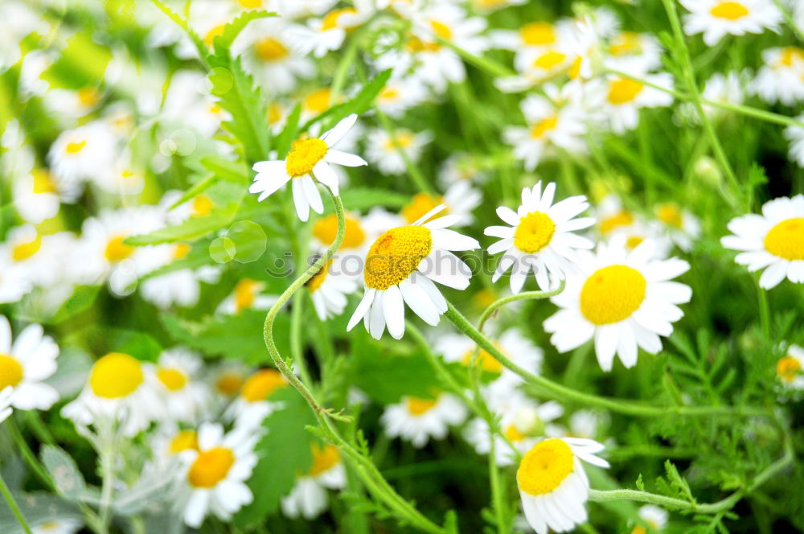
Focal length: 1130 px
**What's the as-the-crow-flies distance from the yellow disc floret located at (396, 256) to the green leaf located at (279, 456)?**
5.3 centimeters

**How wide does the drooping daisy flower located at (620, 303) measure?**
2.2 centimeters

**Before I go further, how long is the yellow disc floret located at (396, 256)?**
1.0 centimeters

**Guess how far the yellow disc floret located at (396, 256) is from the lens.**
14.0 centimeters

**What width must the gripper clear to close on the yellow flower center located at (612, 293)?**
1.0 centimeters

